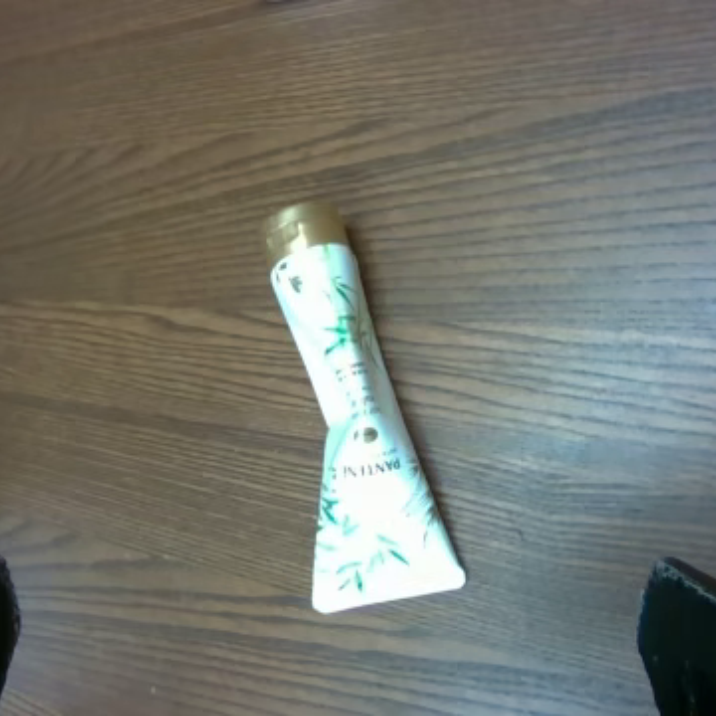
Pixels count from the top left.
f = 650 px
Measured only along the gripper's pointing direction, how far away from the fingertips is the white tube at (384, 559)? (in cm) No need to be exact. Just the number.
18
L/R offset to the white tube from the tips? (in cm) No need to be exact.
right 3
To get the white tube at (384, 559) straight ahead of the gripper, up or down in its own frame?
down
